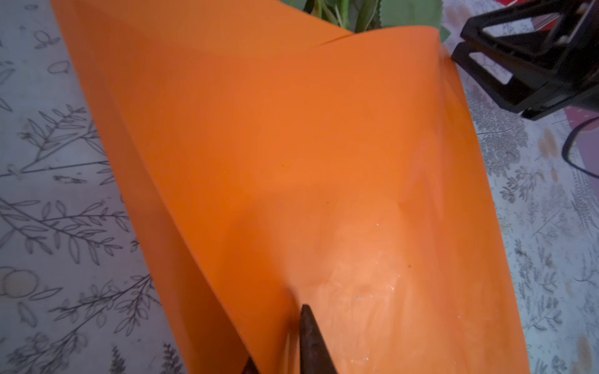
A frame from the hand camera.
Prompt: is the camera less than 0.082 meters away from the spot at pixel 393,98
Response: No.

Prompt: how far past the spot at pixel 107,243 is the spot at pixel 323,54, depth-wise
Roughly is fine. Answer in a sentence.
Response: That's about 0.03 meters.

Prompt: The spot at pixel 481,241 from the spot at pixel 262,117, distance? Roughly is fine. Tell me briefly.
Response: 0.20 meters or so.

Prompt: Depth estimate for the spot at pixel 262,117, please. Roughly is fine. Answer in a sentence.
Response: That's 0.10 meters.

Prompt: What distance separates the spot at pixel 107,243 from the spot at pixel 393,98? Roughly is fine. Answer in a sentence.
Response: That's roughly 0.17 meters.

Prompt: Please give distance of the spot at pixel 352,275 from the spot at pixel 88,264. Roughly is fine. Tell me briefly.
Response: ~0.12 meters

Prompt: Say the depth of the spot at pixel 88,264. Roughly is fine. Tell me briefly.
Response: About 0.09 meters from the camera.

